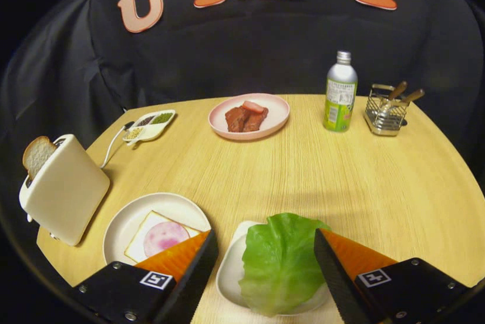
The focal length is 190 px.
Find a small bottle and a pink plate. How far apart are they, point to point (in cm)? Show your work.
Small bottle: pixel (340, 76), depth ~ 31.4 cm
Pink plate: pixel (268, 100), depth ~ 53.5 cm
Offset in the image plane ~ 13.6 cm
Depth offset = 53.5 - 31.4 = 22.1 cm
Distance = sqrt(offset in the image plane**2 + depth offset**2) = sqrt(13.6**2 + 22.1**2) = 25.9 cm
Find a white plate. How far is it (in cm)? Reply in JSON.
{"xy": [174, 206], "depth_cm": 28.0}
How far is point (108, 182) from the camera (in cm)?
32.4
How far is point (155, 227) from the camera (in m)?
0.232
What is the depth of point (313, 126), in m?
0.437
